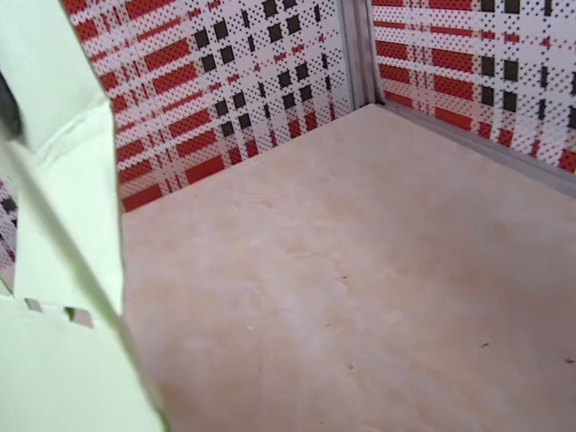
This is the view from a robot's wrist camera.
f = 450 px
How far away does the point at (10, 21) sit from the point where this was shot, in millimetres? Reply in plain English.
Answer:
From the viewpoint of this photo, the point at (10, 21) is 113 millimetres away.
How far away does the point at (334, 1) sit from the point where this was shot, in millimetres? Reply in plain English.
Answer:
From the viewpoint of this photo, the point at (334, 1) is 734 millimetres away.
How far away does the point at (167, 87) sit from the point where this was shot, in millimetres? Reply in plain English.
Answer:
From the viewpoint of this photo, the point at (167, 87) is 673 millimetres away.
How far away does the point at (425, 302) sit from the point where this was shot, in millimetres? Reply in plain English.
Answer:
From the viewpoint of this photo, the point at (425, 302) is 406 millimetres away.
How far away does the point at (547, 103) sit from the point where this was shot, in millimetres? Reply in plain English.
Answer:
From the viewpoint of this photo, the point at (547, 103) is 549 millimetres away.
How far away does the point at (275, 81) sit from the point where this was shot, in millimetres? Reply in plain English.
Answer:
From the viewpoint of this photo, the point at (275, 81) is 746 millimetres away.
